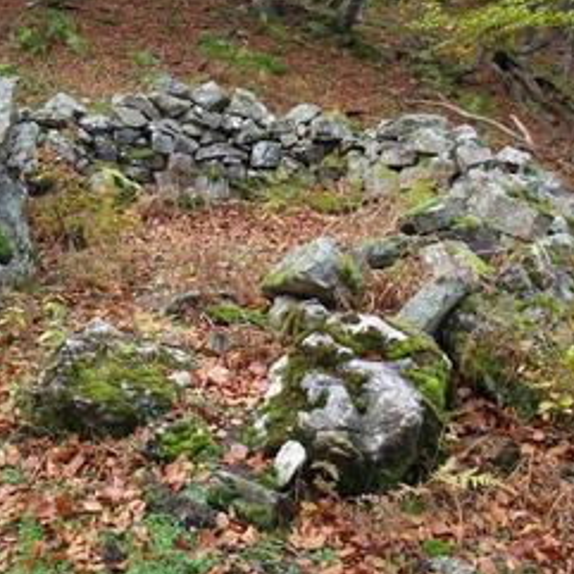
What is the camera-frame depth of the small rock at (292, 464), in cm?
423.0
